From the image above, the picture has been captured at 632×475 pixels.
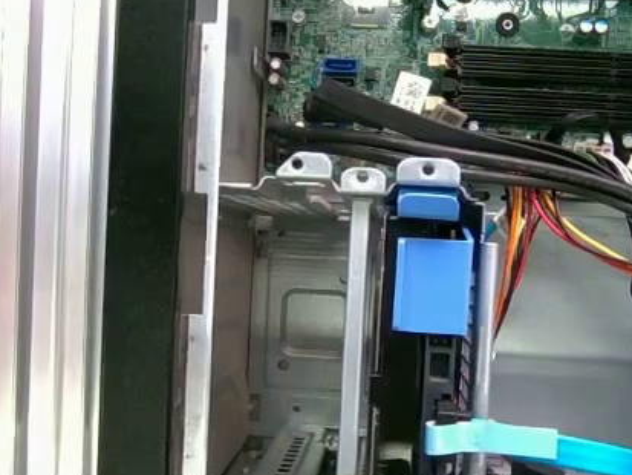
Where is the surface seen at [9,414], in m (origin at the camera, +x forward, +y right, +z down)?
(0.345, -0.170, 0.099)

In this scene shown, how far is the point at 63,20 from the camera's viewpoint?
347 mm

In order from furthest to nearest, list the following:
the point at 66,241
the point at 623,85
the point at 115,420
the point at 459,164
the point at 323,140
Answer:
1. the point at 66,241
2. the point at 623,85
3. the point at 323,140
4. the point at 459,164
5. the point at 115,420

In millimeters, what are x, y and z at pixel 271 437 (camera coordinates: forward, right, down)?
(324, -24, 108)

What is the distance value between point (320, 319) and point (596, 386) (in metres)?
0.153

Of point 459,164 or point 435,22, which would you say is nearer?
point 459,164

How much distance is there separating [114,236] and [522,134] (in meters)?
0.212

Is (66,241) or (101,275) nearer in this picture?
(101,275)

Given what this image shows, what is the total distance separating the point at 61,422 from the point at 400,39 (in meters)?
0.275

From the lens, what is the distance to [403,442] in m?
0.170

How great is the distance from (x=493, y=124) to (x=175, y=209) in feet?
0.636

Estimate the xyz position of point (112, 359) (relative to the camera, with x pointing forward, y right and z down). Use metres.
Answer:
(0.158, -0.052, 0.031)

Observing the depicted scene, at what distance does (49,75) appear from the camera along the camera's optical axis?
34.7 cm

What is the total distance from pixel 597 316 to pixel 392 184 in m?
0.202

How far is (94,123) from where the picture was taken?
34.5 cm

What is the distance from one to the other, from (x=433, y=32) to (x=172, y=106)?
7.51 inches

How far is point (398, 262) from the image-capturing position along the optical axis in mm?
166

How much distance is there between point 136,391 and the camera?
0.515 ft

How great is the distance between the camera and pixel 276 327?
0.328 metres

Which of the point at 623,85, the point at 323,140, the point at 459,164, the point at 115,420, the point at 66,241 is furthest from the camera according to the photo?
the point at 66,241

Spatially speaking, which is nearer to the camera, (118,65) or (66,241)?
(118,65)

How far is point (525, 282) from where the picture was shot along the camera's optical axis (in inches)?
12.47

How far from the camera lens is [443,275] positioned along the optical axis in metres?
0.165
